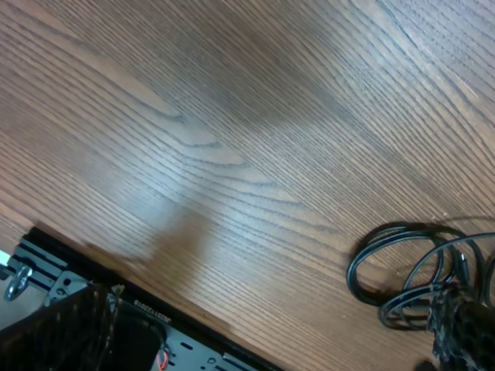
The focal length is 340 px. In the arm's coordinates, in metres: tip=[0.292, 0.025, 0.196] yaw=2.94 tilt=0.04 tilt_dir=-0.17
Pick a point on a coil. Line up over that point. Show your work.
Coil: at (393, 229)
Going straight down, the gripper lands at: (287, 117)
Error right in the picture ≈ 0.104 m
Error up in the picture ≈ -0.106 m
Picture right, in the arm's axes = (cos(yaw), sin(yaw)) = (cos(2.94), sin(2.94)) = (-0.980, 0.200)
Picture up, in the arm's axes = (-sin(yaw), cos(yaw)) = (-0.200, -0.980)
Move = error right × picture right + error up × picture up = 0.104 × (-0.980, 0.200) + (-0.106) × (-0.200, -0.980) = (-0.081, 0.125) m
New position = tip + move = (0.292, 0.025) + (-0.081, 0.125) = (0.211, 0.150) m
Distance to move = √((-0.081)² + 0.125²) = 0.149 m
Lined up already (within 0.02 m)? 0.149 ≥ 0.02, so no
